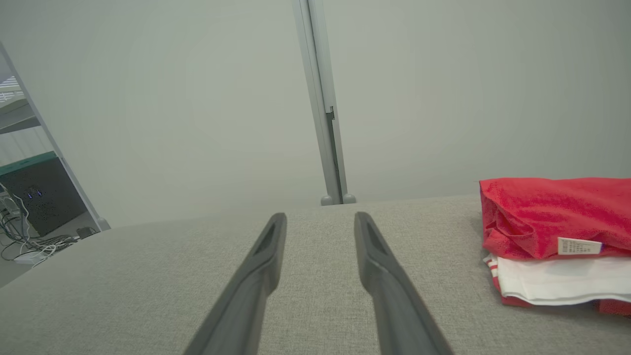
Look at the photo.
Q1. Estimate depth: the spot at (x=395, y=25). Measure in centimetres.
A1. 55.1 centimetres.

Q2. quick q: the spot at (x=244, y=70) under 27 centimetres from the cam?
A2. no

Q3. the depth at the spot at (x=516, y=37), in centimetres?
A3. I'd estimate 51.2 centimetres.

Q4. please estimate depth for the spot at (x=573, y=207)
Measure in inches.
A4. Looks like 8.3 inches.

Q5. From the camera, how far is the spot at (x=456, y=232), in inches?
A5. 11.6 inches from the camera.

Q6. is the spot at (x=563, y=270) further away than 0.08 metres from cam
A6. yes

